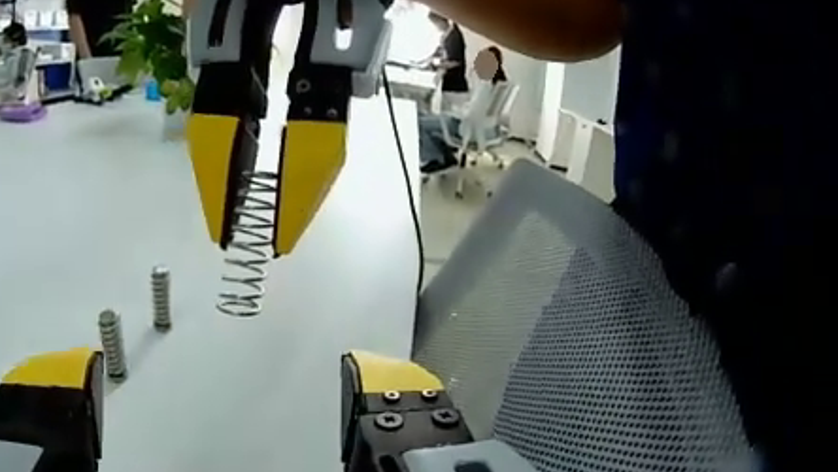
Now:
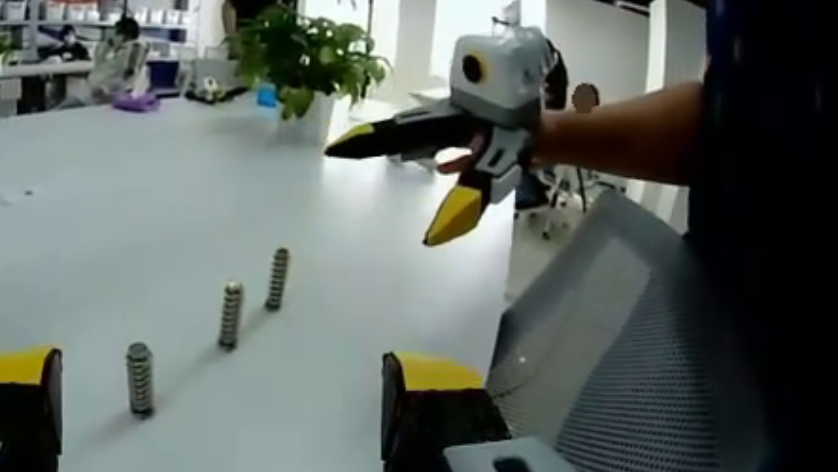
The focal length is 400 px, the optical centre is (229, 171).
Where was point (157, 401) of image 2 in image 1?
hidden
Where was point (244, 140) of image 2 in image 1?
[132, 139]
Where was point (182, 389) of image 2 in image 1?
hidden
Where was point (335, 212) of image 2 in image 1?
hidden
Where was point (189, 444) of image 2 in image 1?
out of view
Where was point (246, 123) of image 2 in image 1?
[134, 121]
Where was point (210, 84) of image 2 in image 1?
[96, 84]
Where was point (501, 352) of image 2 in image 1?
[420, 334]
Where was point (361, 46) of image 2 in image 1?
hidden
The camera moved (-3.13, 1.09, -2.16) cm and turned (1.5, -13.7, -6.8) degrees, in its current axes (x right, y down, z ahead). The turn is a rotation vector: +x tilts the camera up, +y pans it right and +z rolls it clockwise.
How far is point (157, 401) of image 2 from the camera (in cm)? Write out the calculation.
Match in image 1: hidden, so can't triangulate
Depth ≈ 23.3 cm
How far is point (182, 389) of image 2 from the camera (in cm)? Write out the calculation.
Match in image 1: hidden, so can't triangulate
Depth ≈ 24.5 cm
